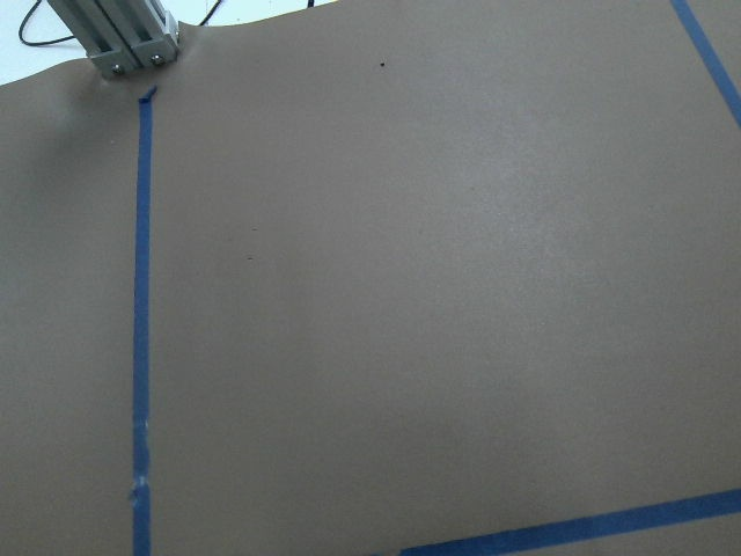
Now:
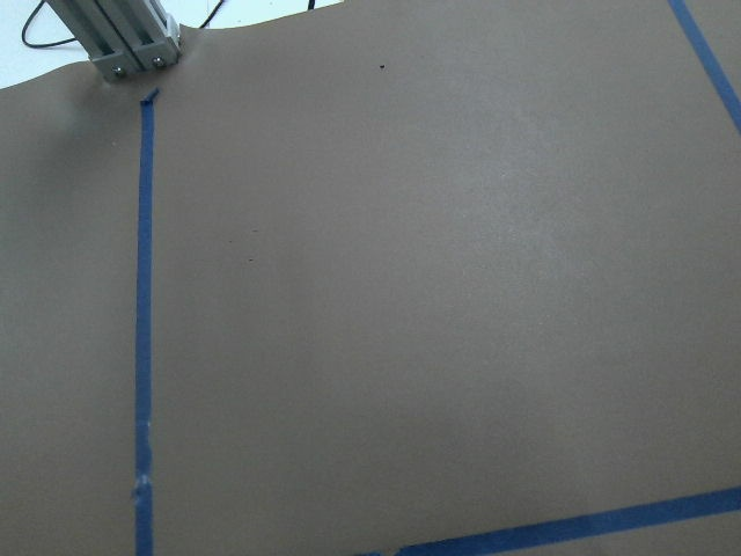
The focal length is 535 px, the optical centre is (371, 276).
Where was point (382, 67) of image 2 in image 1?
[382, 65]
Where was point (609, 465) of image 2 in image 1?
[612, 465]
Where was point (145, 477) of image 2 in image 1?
[142, 478]
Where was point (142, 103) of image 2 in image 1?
[141, 101]
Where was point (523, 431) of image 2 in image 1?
[525, 432]
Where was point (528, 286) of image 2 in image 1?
[530, 285]
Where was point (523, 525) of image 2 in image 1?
[525, 526]
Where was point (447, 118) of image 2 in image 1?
[448, 116]
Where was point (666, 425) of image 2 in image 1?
[669, 426]
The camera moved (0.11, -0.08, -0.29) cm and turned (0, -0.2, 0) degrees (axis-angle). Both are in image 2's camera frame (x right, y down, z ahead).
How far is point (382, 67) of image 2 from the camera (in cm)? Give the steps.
Match in image 1: (382, 65)
Lens distortion: small
Without the rotation = (382, 65) rotated by (0, 0.2, 0) degrees = (384, 65)
Parallax in x = 384 - 382 = 2 px, too small to triangulate
Estimated depth: about 40.1 cm
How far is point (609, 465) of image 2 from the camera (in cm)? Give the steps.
Match in image 1: (612, 465)
Lens distortion: small
Without the rotation = (612, 465) rotated by (0, 0.2, 0) degrees = (614, 465)
Parallax in x = 614 - 609 = 5 px, too small to triangulate
Estimated depth: about 27.0 cm
